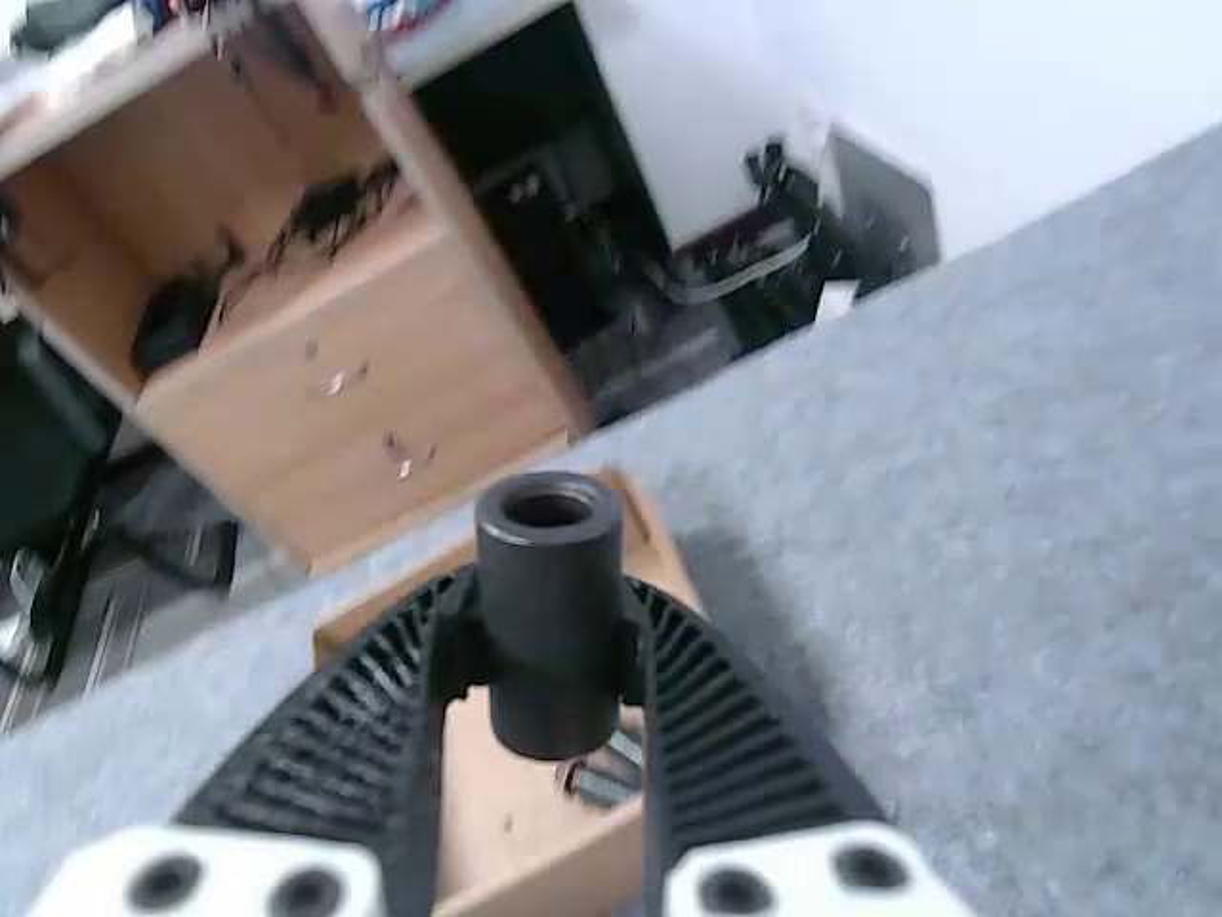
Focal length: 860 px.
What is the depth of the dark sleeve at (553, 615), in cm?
11.8
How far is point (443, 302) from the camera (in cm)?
120.1
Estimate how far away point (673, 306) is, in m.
1.641
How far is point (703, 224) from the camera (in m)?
1.645
